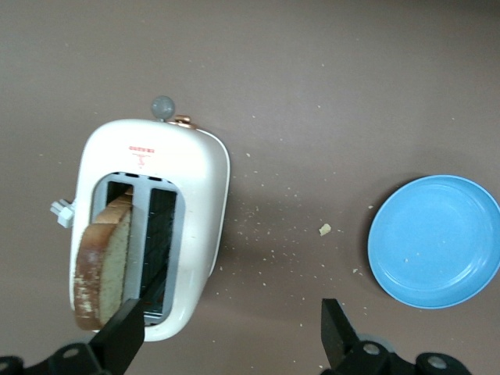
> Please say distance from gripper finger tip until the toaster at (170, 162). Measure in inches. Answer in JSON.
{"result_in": 6.2}
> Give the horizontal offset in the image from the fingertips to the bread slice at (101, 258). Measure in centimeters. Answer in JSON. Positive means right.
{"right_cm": -10.7}
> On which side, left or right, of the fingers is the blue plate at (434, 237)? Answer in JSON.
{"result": "right"}
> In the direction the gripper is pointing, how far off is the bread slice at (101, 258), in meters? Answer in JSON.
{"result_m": 0.070}
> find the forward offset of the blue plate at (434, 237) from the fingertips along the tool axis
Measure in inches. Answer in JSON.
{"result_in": 11.1}
